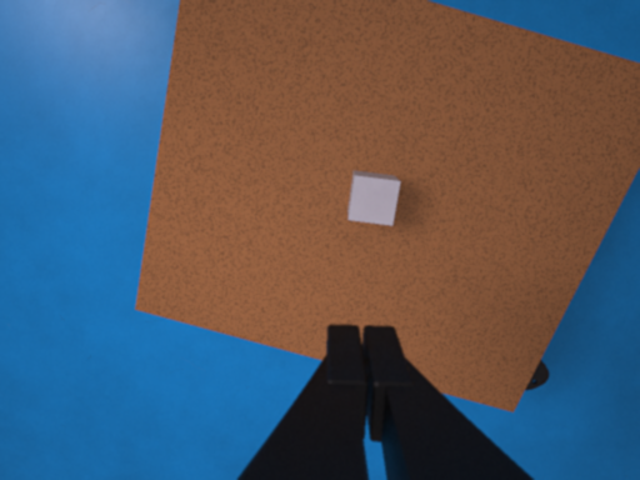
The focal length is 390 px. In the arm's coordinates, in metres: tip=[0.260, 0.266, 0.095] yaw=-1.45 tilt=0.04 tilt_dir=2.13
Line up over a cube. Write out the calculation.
Cube: pixel (373, 198)
Where the gripper would land: (351, 236)
Error right in the picture ≈ 0.009 m
Error up in the picture ≈ 0.025 m
Picture right, in the arm's axes = (cos(yaw), sin(yaw)) = (cos(-1.45), sin(-1.45)) = (0.121, -0.993)
Picture up, in the arm's axes = (-sin(yaw), cos(yaw)) = (0.993, 0.121)
Move = error right · picture right + error up · picture up = 0.009 · (0.121, -0.993) + 0.025 · (0.993, 0.121) = (0.026, -0.006) m
Goal = tip + move = (0.260, 0.266) + (0.026, -0.006) = (0.286, 0.260) m
Length of the move = √(0.026² + (-0.006)²) = 0.027 m
Already lined up (within 0.02 m)? 0.027 ≥ 0.02, so no
